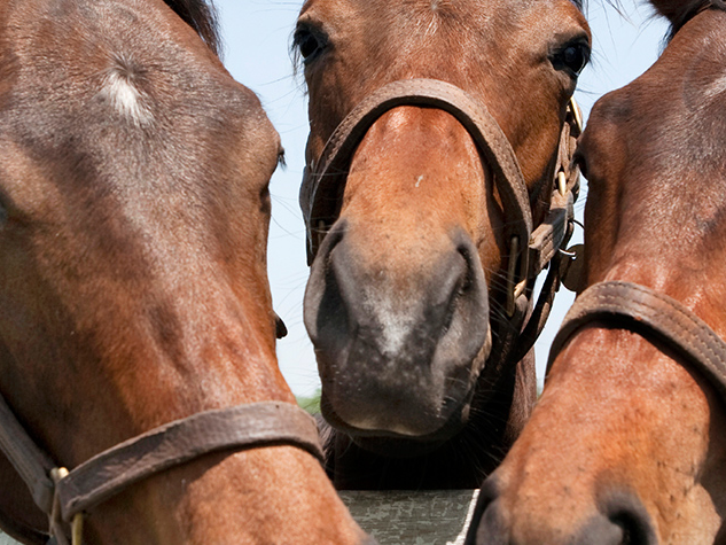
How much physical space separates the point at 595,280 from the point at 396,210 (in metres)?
0.55

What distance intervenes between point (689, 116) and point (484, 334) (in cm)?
76

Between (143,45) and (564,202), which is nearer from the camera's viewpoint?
(143,45)

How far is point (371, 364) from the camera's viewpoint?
7.21ft

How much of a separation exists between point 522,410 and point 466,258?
1.08m

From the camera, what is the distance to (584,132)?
8.90 ft

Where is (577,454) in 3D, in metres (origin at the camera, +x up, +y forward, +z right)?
(-0.36, 1.90, 0.42)

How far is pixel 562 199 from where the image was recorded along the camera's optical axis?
10.1 feet

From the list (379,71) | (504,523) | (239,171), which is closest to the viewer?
(504,523)

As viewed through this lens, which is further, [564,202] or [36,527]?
[564,202]

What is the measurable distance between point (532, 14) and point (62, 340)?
183 centimetres

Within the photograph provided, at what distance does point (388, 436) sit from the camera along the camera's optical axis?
2.40m

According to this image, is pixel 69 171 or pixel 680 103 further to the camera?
pixel 680 103

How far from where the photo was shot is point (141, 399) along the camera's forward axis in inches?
72.3

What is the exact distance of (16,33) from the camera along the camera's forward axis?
2202 millimetres

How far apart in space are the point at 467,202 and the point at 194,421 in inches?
42.9

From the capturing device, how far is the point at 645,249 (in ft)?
7.37

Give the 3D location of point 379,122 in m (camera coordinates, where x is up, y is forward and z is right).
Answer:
(0.42, 2.70, 0.04)

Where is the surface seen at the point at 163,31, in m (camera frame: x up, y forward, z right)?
(0.58, 2.34, -0.48)

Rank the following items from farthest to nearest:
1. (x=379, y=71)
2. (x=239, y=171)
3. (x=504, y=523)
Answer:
(x=379, y=71) > (x=239, y=171) > (x=504, y=523)

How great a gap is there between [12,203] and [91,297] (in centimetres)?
26

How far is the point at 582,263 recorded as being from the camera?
276cm

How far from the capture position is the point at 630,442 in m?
1.93
